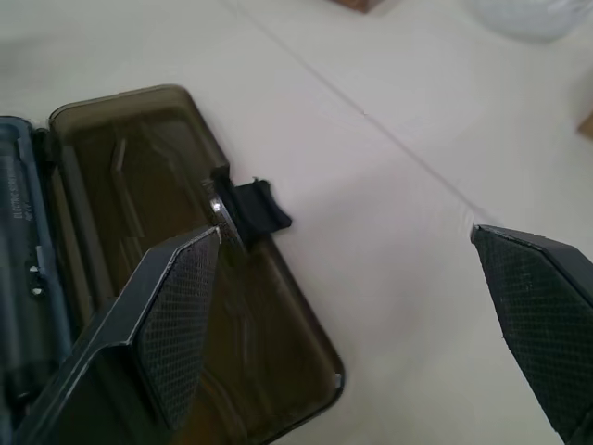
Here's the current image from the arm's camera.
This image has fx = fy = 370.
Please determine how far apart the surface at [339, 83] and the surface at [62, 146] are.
about 206 millimetres
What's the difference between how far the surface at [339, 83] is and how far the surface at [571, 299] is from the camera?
about 235 millimetres
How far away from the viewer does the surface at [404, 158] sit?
about 254 millimetres
